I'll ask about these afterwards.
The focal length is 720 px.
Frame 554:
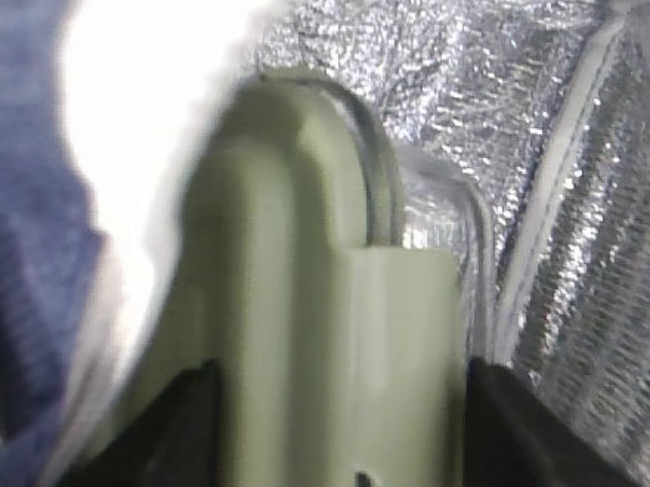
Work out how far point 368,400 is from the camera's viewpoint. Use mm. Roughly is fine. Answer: 96 mm
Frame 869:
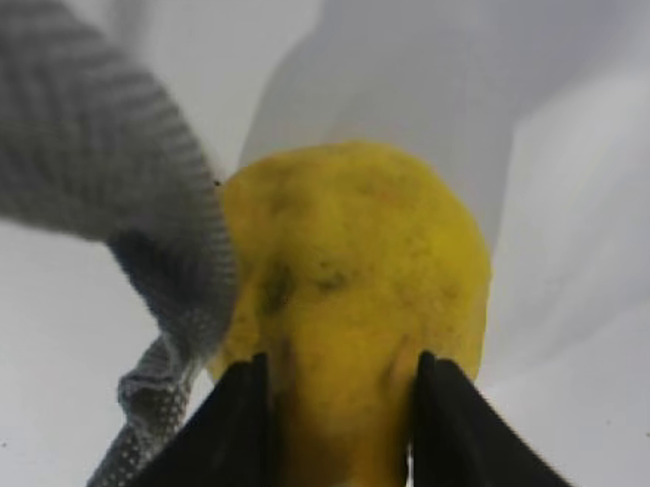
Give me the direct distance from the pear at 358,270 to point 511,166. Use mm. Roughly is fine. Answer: 81 mm
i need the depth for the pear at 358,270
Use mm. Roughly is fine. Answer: 124 mm
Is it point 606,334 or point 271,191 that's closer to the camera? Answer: point 271,191
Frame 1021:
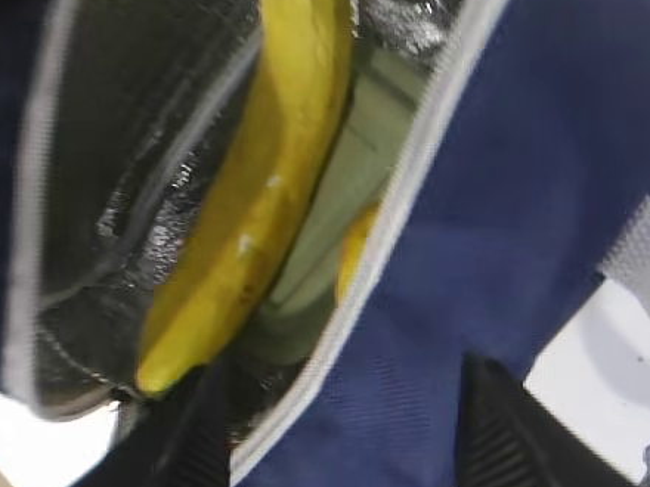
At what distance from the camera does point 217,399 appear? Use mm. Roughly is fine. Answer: 107 mm
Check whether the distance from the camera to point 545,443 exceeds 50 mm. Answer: yes
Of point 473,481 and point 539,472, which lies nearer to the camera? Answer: point 539,472
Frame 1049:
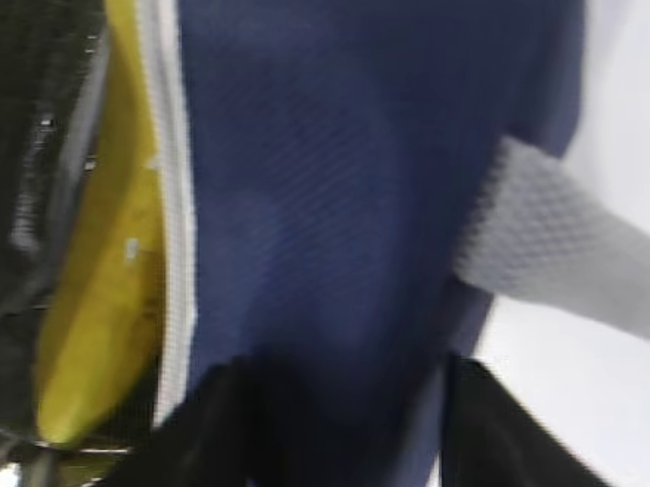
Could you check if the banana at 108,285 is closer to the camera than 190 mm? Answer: no
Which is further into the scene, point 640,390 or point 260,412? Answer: point 640,390
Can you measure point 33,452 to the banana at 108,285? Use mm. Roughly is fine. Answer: 65 mm
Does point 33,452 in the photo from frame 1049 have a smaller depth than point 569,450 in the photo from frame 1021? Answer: no
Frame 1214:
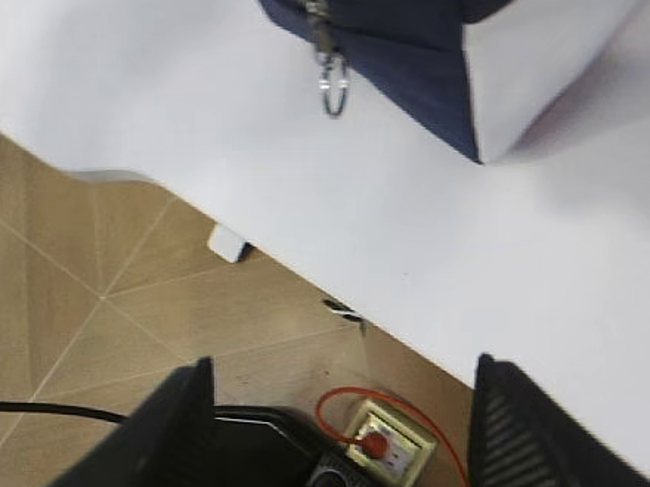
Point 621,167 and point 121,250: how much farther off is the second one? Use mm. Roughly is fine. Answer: 955 mm
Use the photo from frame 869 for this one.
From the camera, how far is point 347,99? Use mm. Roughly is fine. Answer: 190 mm
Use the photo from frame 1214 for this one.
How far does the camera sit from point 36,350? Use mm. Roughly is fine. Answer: 1273 mm
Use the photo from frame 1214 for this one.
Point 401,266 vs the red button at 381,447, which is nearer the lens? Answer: point 401,266
